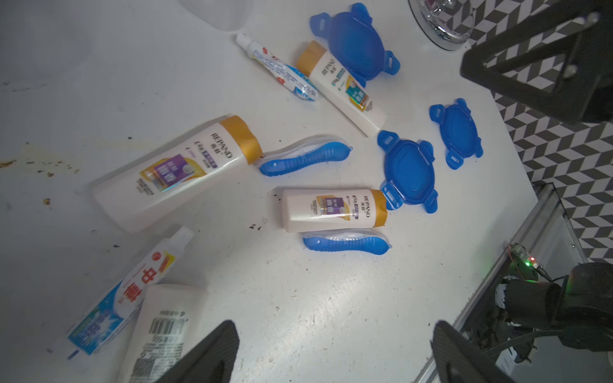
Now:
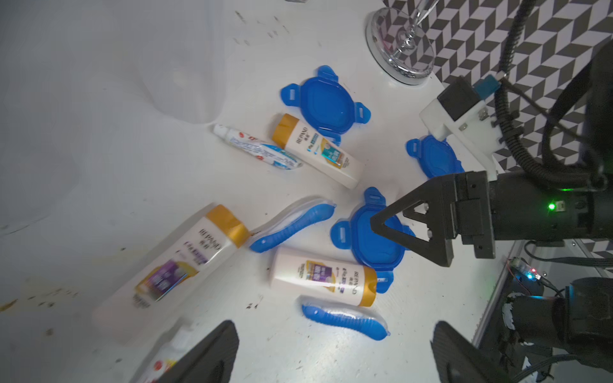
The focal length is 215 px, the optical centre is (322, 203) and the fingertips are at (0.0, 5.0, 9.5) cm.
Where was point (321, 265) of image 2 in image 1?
[331, 197]
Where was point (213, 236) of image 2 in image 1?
[225, 143]
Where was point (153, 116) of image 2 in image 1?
[175, 9]
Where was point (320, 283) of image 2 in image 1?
[333, 215]
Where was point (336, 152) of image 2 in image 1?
[360, 92]
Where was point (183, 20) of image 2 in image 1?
out of view
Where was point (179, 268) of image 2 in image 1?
[188, 165]
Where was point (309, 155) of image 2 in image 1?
[333, 90]
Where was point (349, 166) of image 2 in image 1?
[372, 111]
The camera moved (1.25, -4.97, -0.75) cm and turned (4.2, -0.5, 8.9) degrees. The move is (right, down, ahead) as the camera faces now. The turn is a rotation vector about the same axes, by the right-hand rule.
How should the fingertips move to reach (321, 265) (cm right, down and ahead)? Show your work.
In image 1: (331, 197)
Lens distortion: small, but non-square pixels can throw off triangulation
Estimated depth ~ 22.9 cm
Right of the camera ~ -0.2 cm
Down from the camera ~ 6.2 cm
From the fingertips = (right, down, depth) - fingertips = (-0.2, 6.2, 22.9) - (0.0, 5.0, 9.5) = (-0.2, 1.2, 13.4) cm
Would the fingertips close on that exact spot? no
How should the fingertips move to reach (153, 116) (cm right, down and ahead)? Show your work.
In image 1: (175, 9)
Lens distortion: small, but non-square pixels can throw off triangulation
Estimated depth ~ 22.6 cm
Right of the camera ~ -18.0 cm
Down from the camera ~ -8.7 cm
From the fingertips = (right, down, depth) - fingertips = (-18.0, -8.7, 22.6) - (0.0, 5.0, 9.5) = (-18.0, -13.7, 13.1) cm
Would the fingertips close on that exact spot? no
